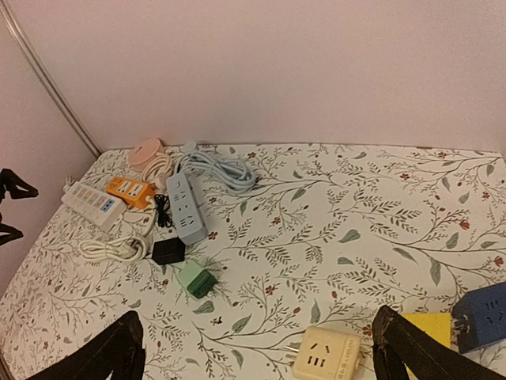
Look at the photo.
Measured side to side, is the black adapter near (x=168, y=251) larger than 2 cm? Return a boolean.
true
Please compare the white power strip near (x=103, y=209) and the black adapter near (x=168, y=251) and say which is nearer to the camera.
black adapter
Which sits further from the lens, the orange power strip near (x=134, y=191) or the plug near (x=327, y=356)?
orange power strip
